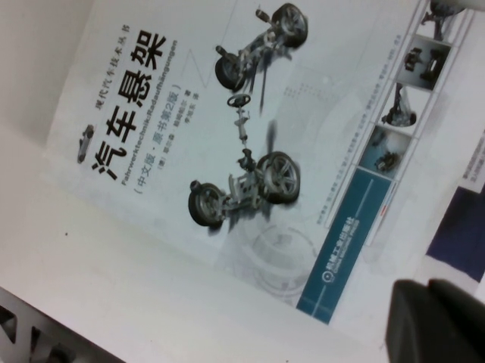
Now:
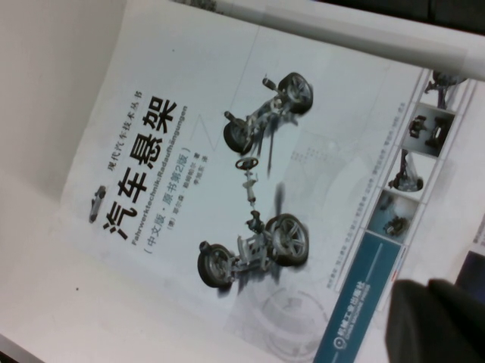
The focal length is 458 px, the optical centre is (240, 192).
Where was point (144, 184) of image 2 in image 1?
[133, 123]
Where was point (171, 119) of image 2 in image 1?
[161, 54]
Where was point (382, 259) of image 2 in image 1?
[372, 194]
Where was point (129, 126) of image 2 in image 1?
[117, 62]
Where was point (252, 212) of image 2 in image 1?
[244, 151]
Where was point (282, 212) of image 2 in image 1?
[274, 149]
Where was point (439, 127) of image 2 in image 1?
[434, 59]
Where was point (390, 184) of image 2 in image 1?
[383, 120]
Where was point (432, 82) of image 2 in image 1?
[429, 13]
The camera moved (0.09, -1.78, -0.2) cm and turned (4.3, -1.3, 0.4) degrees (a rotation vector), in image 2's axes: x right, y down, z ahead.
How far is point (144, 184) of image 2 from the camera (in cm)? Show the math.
In image 1: (133, 123)
Lens distortion: small
With the camera's turn undone = (133, 123) rotated by (-4.3, 1.3, -0.4) degrees = (144, 159)
Shift in y = 159 − 184 = -25 px
Pixels from centre = 159 − 192 = -33 px
Depth = (focal length × move down − pixels from centre × move ahead) ÷ shift = (458 × (-1.78) − (-33) × (-0.2)) ÷ (-25) = (-815.24 − 6.6) ÷ (-25) = -821.84 ÷ (-25) = 32.9 cm
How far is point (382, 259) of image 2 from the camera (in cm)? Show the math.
In image 1: (372, 194)
Lens distortion: small
With the camera's turn undone = (372, 194) rotated by (-4.3, 1.3, -0.4) degrees = (384, 228)
Shift in y = 228 − 259 = -31 px
Pixels from centre = 228 − 192 = 36 px
Depth = (focal length × move down − pixels from centre × move ahead) ÷ shift = (458 × (-1.78) − 36 × (-0.2)) ÷ (-31) = (-815.24 − (-7.2)) ÷ (-31) = -808.04 ÷ (-31) = 26.1 cm
